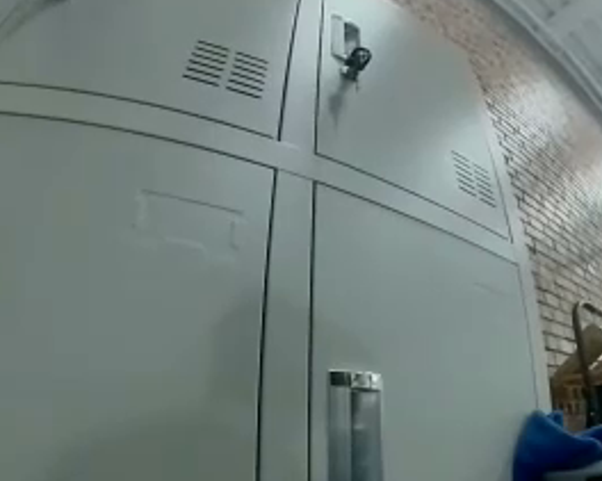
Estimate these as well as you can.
Where along the depth axis is the spot at pixel (197, 324), counting from the camera (cm)? Answer: 19.2 cm
I want to know how far the spot at pixel (454, 69) is from the camera. Report lengths in cm. Answer: 55.1 cm
Which of the two, the spot at pixel (530, 176) or the spot at pixel (215, 80), is further from the camera? Answer: the spot at pixel (530, 176)
Where along the depth axis is the spot at pixel (80, 425), counting from the camera (cm)? Answer: 14.2 cm
What is the distance between the camera and the spot at pixel (521, 279) (cm)? Answer: 35.9 cm
Estimate the distance from the camera to the spot at pixel (486, 110). Report lengths in cm. Answer: 53.2 cm
